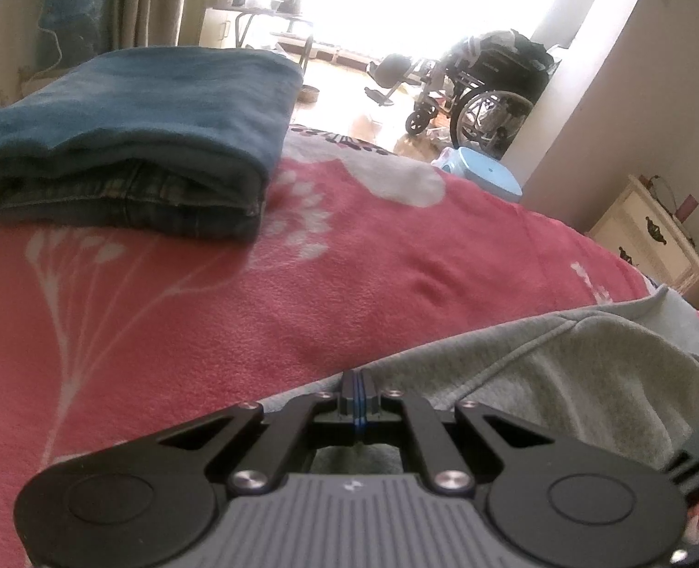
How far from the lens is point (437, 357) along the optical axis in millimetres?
160

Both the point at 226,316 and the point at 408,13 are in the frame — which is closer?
the point at 226,316

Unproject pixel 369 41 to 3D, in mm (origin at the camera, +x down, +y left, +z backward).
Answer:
(-1933, -158, -2233)

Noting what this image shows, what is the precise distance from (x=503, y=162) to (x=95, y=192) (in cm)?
169.5

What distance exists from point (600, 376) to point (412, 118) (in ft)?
5.768

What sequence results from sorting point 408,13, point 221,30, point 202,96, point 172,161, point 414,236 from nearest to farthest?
point 172,161, point 202,96, point 414,236, point 221,30, point 408,13

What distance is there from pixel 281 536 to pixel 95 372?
0.112 metres

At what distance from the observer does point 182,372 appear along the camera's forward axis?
12.2 cm

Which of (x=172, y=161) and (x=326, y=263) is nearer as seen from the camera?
(x=172, y=161)

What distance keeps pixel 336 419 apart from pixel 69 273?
143 millimetres

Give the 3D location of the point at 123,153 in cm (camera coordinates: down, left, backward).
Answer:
(-6.3, 10.8, -13.0)

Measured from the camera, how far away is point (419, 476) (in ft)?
0.198

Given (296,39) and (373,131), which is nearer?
(373,131)

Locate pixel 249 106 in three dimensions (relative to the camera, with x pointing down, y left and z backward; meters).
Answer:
(-0.108, 0.060, -0.183)

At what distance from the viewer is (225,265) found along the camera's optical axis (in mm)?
163

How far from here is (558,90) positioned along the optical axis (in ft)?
3.634

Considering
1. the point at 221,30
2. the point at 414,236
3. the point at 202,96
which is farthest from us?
the point at 221,30

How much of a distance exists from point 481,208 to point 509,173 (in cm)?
99.9

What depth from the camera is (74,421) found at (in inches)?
3.59

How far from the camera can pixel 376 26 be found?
2.129 meters

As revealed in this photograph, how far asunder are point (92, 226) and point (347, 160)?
19.3 centimetres

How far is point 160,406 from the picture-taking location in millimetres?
110

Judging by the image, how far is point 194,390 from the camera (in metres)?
0.120
